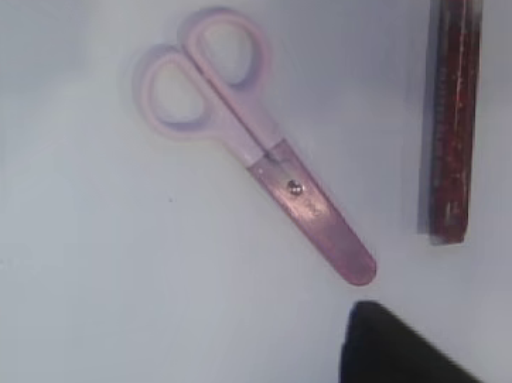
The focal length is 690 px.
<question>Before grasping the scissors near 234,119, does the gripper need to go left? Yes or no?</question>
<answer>no</answer>
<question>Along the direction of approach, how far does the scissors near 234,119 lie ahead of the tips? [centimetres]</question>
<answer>The scissors near 234,119 is 14.8 cm ahead.</answer>
